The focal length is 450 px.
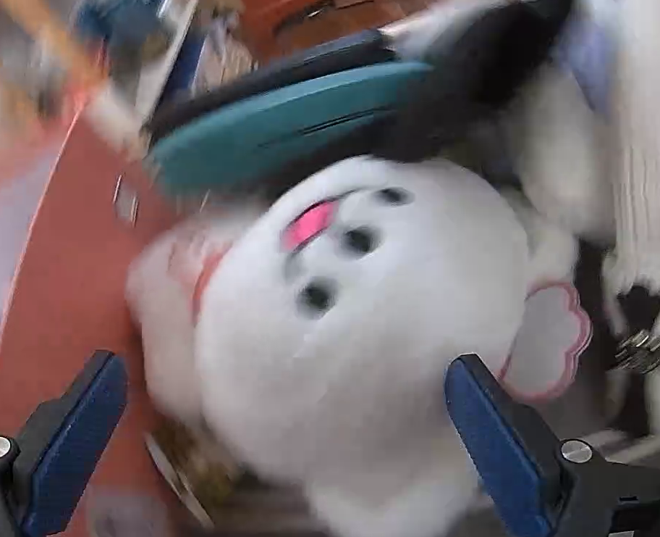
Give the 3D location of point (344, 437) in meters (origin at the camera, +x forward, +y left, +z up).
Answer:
(0.132, -0.005, -0.052)

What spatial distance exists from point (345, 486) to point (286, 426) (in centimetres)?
3.0

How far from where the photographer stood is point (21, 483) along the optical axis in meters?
0.060

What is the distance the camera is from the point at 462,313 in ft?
0.424

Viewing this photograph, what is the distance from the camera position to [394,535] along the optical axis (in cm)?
13.0

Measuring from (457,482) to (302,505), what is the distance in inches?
3.63

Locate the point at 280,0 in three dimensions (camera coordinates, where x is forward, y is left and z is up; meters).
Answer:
(1.127, 0.127, 0.770)

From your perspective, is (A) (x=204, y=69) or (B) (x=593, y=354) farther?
(A) (x=204, y=69)

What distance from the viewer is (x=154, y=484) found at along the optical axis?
209mm

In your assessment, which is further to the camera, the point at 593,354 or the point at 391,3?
the point at 391,3

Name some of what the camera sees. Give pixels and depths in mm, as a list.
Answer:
- white plush toy (354, 323): 128 mm

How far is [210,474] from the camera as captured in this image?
215 millimetres

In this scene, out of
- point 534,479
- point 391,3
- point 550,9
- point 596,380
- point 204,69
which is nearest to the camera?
point 534,479

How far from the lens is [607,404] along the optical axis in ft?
0.539

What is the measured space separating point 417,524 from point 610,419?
0.099m

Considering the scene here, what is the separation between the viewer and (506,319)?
0.438ft

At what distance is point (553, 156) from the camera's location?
150mm

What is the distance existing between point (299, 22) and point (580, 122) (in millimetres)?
1270
